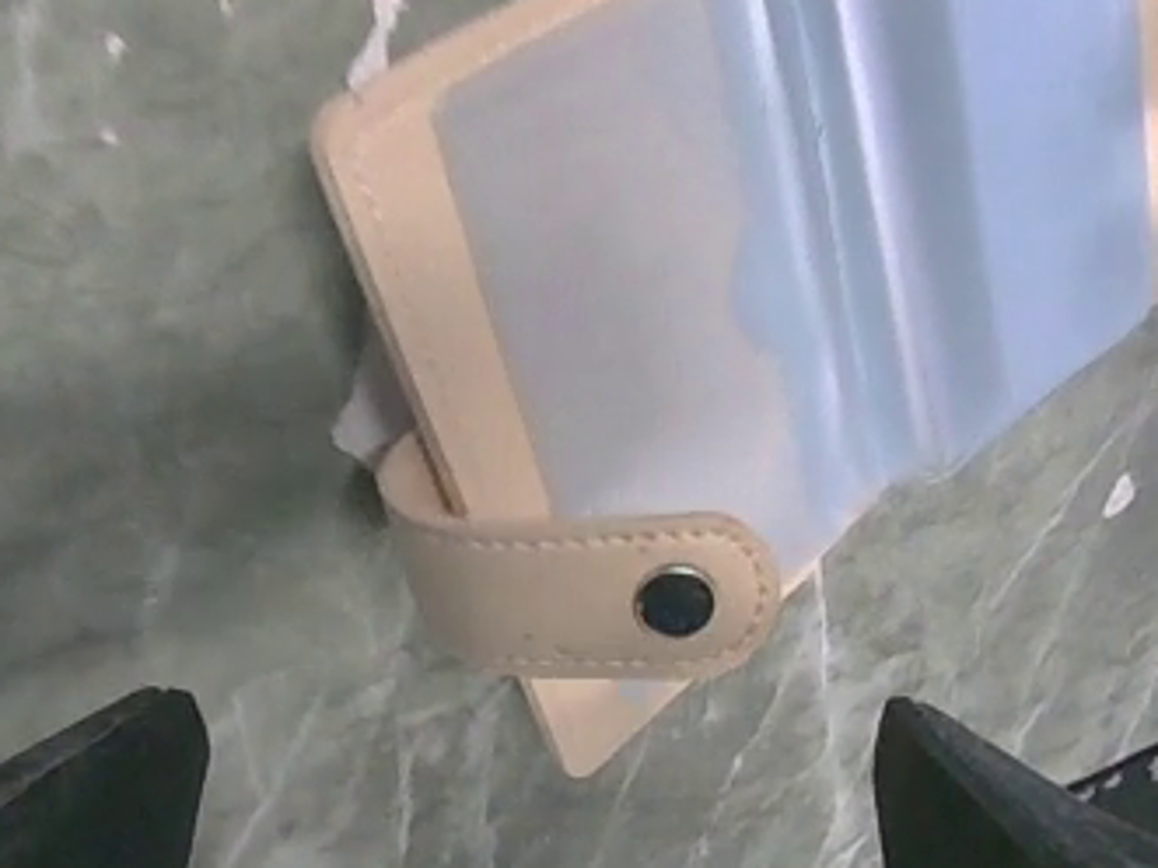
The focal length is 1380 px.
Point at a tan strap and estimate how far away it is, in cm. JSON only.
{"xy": [540, 600], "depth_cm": 16.1}
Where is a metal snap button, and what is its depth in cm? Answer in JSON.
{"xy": [673, 593], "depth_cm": 15.7}
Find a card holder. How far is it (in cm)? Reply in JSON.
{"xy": [725, 232], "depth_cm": 18.8}
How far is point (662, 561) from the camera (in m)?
0.156
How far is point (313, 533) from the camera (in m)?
0.182
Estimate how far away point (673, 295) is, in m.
0.187
